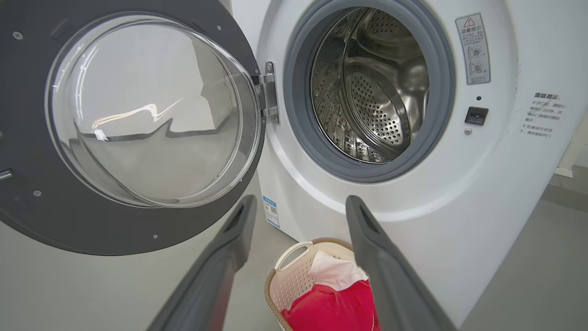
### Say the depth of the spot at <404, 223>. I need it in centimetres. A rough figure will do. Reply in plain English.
The estimated depth of the spot at <404, 223> from the camera is 40 cm.

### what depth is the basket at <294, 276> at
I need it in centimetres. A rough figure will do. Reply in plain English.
From the lens, the basket at <294, 276> is about 50 cm away.

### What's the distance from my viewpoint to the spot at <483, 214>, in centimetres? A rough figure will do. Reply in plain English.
Along the camera's viewing axis, the spot at <483, 214> is 31 cm out.

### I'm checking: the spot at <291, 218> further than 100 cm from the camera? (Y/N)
N

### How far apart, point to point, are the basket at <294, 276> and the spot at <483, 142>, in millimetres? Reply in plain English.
The real-world distance between the basket at <294, 276> and the spot at <483, 142> is approximately 434 mm.

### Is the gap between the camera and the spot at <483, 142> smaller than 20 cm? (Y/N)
N

